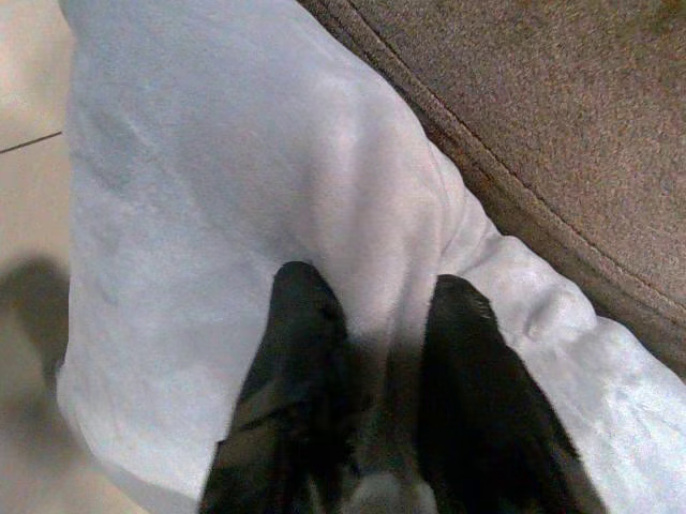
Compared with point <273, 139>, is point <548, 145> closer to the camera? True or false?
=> false
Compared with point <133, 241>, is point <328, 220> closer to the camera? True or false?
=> true
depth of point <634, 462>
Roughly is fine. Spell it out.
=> ten centimetres
